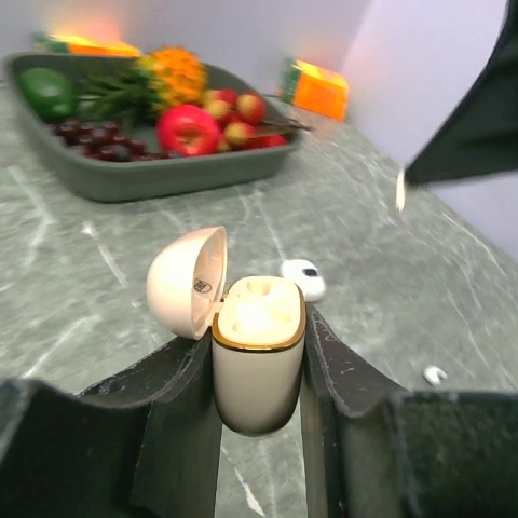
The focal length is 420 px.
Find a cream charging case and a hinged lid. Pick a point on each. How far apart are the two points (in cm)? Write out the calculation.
Cream charging case: at (257, 323), depth ≈ 10.9 cm
Hinged lid: at (185, 281), depth ≈ 9.4 cm
Gap across the image ≈ 1.9 cm
Depth gap = 10.9 - 9.4 = 1.5 cm
Distance = √(gap across the image² + depth gap²) = √(1.9² + 1.5²) = 2.4 cm
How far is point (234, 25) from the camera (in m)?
0.74
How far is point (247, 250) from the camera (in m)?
0.49
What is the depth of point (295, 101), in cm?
85.4
